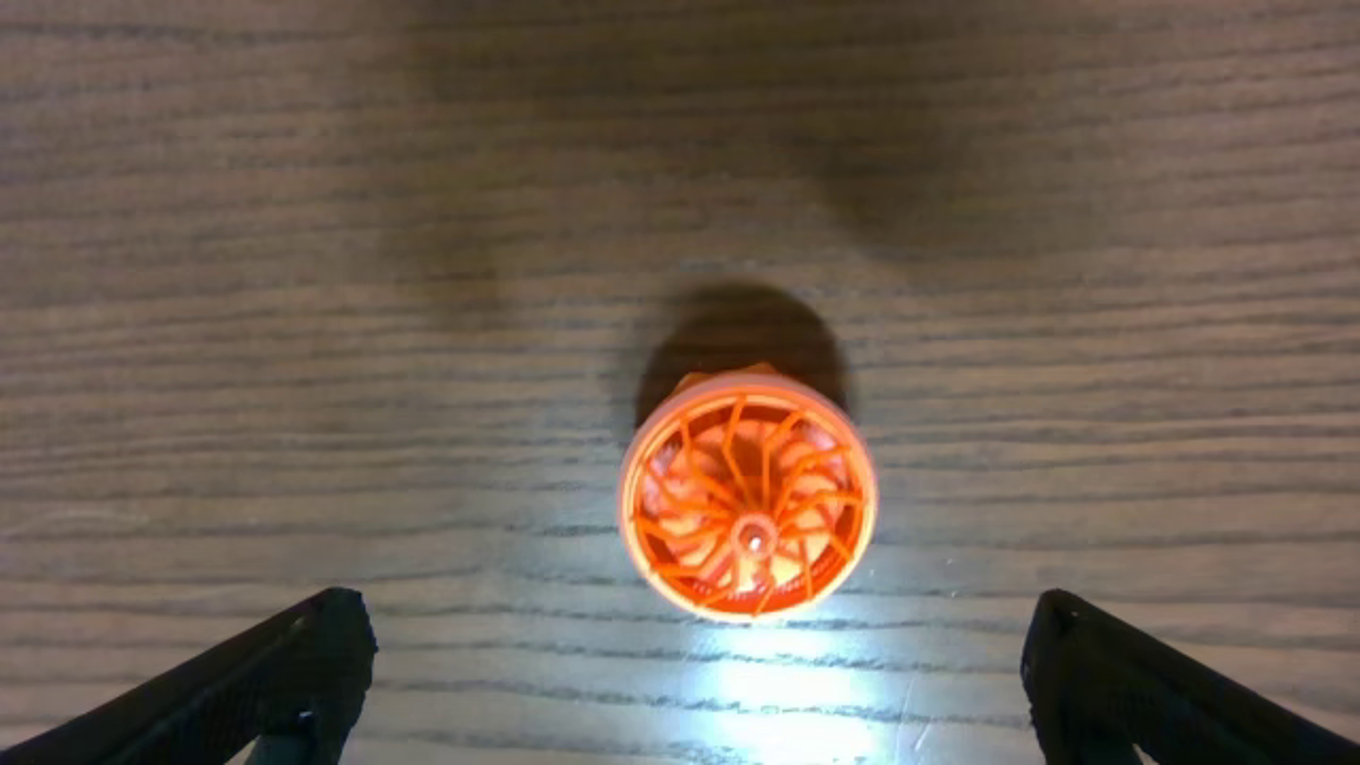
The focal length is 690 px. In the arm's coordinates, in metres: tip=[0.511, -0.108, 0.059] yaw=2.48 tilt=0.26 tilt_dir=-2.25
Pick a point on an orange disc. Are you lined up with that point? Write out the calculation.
Orange disc: pixel (749, 487)
Going straight down, the gripper lands at: (680, 512)
Error right in the image ≈ 0.014 m
Error up in the image ≈ 0.005 m
Image right, in the arm's axes = (cos(yaw), sin(yaw)) = (cos(2.48), sin(2.48)) = (-0.789, 0.614)
Image up, in the arm's axes = (-sin(yaw), cos(yaw)) = (-0.614, -0.789)
Move = error right × image right + error up × image up = 0.014 × (-0.789, 0.614) + 0.005 × (-0.614, -0.789) = (-0.014, 0.005) m
New position = tip + move = (0.511, -0.108) + (-0.014, 0.005) = (0.497, -0.103) m
Distance to move = √((-0.014)² + 0.005²) = 0.015 m
Lined up (within 0.02 m)? 0.015 < 0.02, so yes
